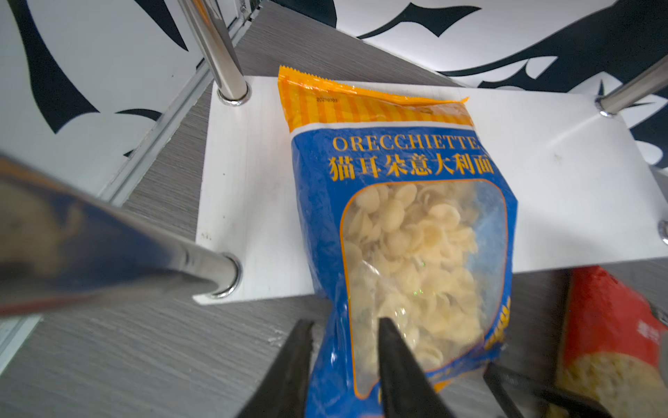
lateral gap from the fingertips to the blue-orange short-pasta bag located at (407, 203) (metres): right by 0.05
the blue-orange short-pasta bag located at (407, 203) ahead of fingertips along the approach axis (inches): 3
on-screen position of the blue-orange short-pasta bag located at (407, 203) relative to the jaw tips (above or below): above
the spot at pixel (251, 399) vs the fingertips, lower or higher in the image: lower
